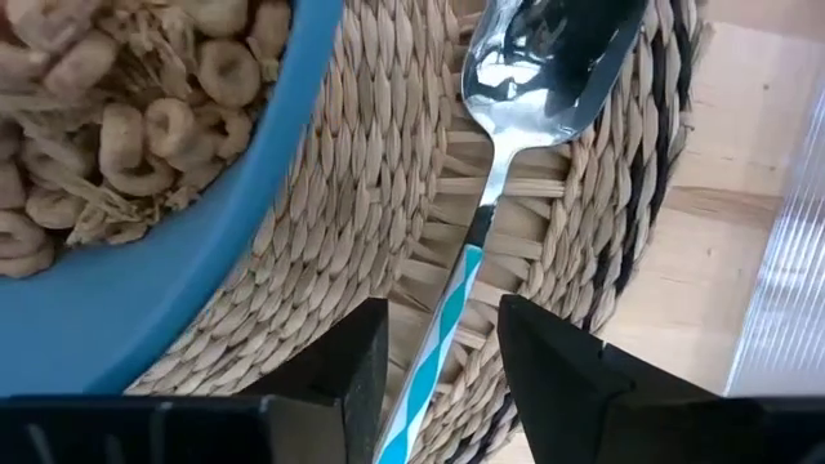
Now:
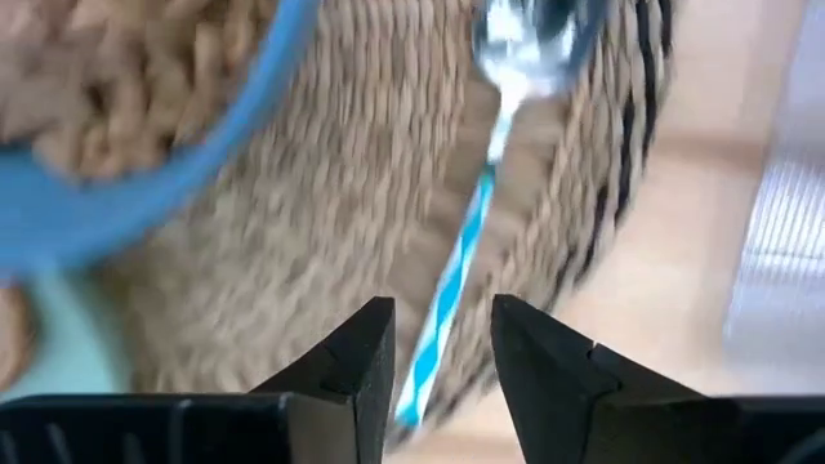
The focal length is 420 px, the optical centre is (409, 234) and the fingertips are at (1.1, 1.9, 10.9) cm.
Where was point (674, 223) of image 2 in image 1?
[679, 286]
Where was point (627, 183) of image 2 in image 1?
[631, 248]
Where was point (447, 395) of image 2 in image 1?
out of view
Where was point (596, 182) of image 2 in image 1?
[596, 250]
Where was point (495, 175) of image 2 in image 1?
[489, 223]
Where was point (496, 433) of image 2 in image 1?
out of view
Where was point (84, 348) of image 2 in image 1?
out of view
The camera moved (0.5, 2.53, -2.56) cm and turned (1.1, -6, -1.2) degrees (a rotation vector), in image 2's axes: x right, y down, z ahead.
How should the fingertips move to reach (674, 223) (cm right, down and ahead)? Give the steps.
Match in image 1: (679, 286)
Lens distortion: small
Corrected for the turn = (679, 286) rotated by (-1.1, 6, 1.2) degrees = (745, 305)
Parallax in y = 305 - 223 = 82 px
Pixels from centre = 305 - 234 = 71 px
Depth = (focal length · move down - pixels from centre · move ahead) / parallax = (420 · 2.53 - 71 · (-2.56)) / 82 = (1062.6 - (-181.76)) / 82 = 1244.36 / 82 = 15.2 cm
Right of the camera ≈ 9.8 cm
Down from the camera ≈ -0.4 cm
From the fingertips = (right, down, depth) - fingertips = (9.8, -0.4, 15.2) - (1.1, 1.9, 10.9) = (8.7, -2.3, 4.3) cm
Between the fingers? no
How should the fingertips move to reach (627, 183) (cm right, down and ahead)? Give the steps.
Match in image 1: (631, 248)
Lens distortion: small
Corrected for the turn = (631, 248) rotated by (-1.1, 6, 1.2) degrees = (691, 263)
Parallax in y = 263 - 183 = 80 px
Pixels from centre = 263 - 234 = 29 px
Depth = (focal length · move down - pixels from centre · move ahead) / parallax = (420 · 2.53 - 29 · (-2.56)) / 80 = (1062.6 - (-74.24)) / 80 = 1136.84 / 80 = 14.2 cm
Right of the camera = (x - centre x) · depth / focal length = (627 - 409) · 14.2 / 420 = 7.4 cm
Down from the camera = (y - centre y) · depth / focal length = (183 - 234) · 14.2 / 420 = -1.7 cm
From the fingertips = (right, down, depth) - fingertips = (7.4, -1.7, 14.2) - (1.1, 1.9, 10.9) = (6.3, -3.6, 3.3) cm
Between the fingers? no
